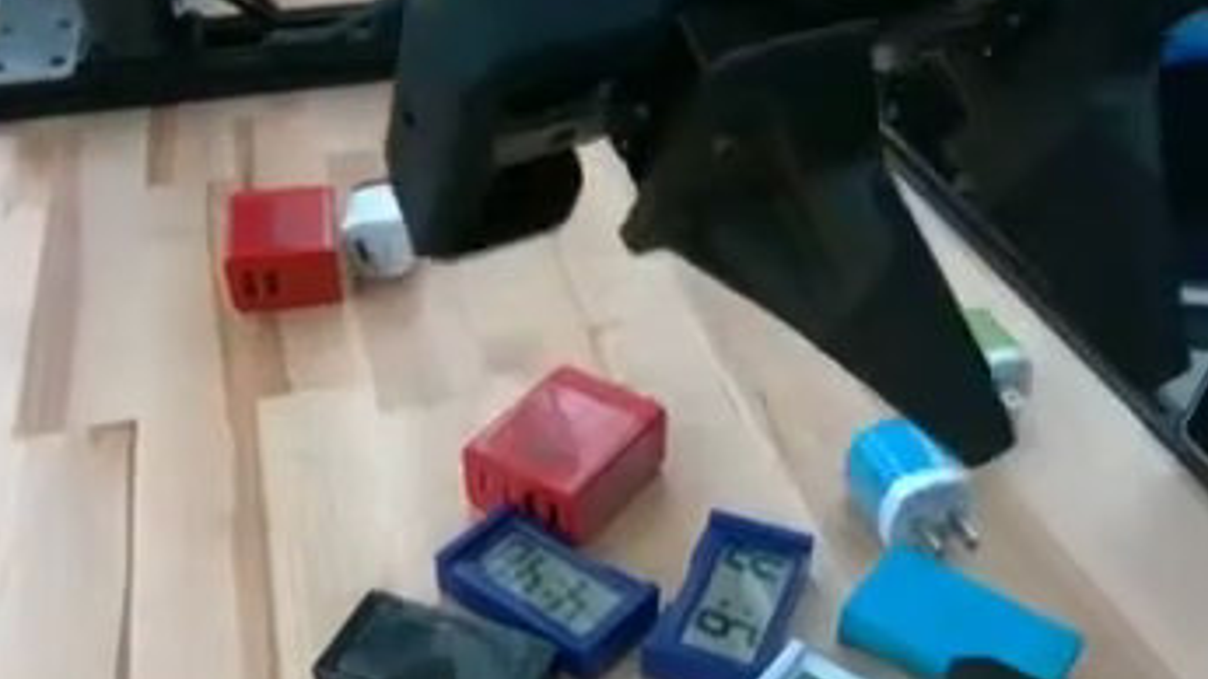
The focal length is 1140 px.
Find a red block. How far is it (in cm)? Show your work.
Position in the image: (565, 456)
Endpoints: (517, 406), (621, 510)
Apparent span = √((621 - 517)² + (510 - 406)²) = 147 px
Actual span ≈ 4.9 cm
Depth = focal length × actual span / apparent span = 1140 × 4.9 / 147 = 38.0 cm
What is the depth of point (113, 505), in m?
0.385
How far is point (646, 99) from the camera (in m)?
0.192
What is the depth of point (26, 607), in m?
0.351
